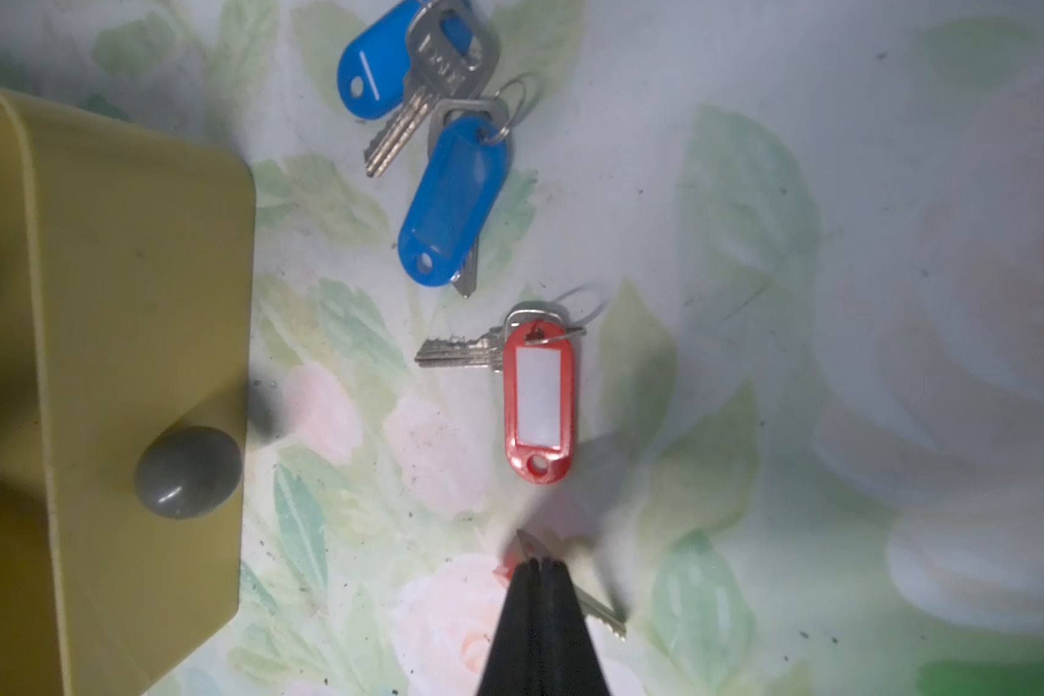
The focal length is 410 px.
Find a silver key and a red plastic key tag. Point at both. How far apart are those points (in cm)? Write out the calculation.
Silver key: pixel (446, 73), depth ≈ 11.8 cm
Red plastic key tag: pixel (539, 351), depth ≈ 12.3 cm
Offset across the image ≈ 7.9 cm
Depth offset = 12.3 - 11.8 = 0.5 cm
Straight-line distance = √(offset across the image² + depth offset²) = √(7.9² + 0.5²) = 7.9 cm
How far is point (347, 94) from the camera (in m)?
0.129
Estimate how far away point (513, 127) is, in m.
0.117
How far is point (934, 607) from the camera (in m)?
0.105
